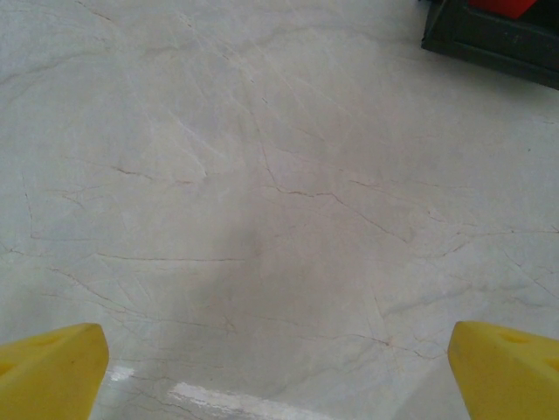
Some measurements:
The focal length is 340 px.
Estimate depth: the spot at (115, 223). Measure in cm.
21.0 centimetres from the camera.
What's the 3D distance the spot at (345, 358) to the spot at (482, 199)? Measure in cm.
14.4 centimetres or so.
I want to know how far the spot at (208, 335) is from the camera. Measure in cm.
20.9 centimetres from the camera.
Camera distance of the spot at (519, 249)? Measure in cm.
About 23.6 centimetres from the camera.
